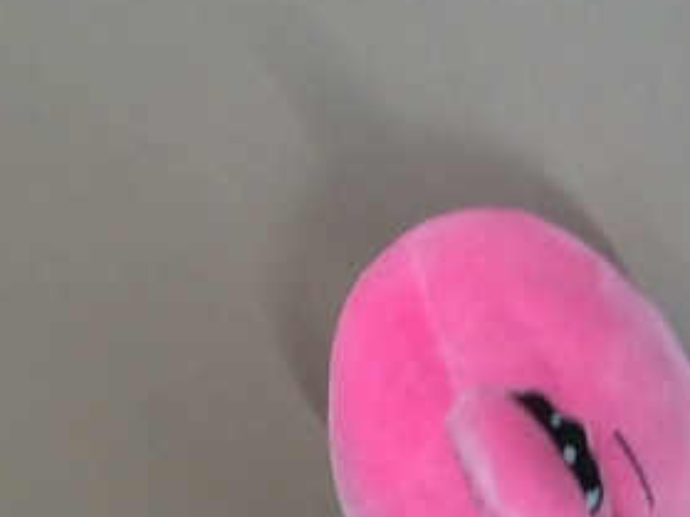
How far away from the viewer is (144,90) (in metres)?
0.443

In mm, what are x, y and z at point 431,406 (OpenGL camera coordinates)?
(30, -51, -324)

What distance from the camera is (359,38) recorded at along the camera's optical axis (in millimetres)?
418

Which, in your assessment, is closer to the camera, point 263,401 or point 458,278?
point 458,278

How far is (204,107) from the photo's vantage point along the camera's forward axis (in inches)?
17.27

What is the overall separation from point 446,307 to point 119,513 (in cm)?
24.2

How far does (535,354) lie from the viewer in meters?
0.319

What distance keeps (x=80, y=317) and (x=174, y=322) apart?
47mm

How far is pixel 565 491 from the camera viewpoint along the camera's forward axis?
0.850 feet

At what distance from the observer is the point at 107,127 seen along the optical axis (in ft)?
1.478

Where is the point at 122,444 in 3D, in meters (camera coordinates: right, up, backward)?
(-0.111, -0.094, -0.485)

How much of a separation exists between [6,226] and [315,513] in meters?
0.201

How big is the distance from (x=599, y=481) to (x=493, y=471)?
40 mm

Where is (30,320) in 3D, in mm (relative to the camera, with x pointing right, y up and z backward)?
(-152, -31, -480)

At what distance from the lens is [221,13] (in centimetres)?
42.9

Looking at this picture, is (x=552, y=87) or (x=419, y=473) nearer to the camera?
(x=419, y=473)

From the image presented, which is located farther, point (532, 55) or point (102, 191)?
point (102, 191)

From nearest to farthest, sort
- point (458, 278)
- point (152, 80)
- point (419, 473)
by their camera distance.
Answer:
point (419, 473), point (458, 278), point (152, 80)

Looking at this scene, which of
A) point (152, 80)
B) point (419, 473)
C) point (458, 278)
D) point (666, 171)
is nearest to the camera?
point (419, 473)

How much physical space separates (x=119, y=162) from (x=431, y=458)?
216 millimetres

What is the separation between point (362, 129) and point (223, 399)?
0.146 meters

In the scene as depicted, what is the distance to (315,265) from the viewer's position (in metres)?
0.443

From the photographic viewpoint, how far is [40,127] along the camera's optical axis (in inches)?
18.01
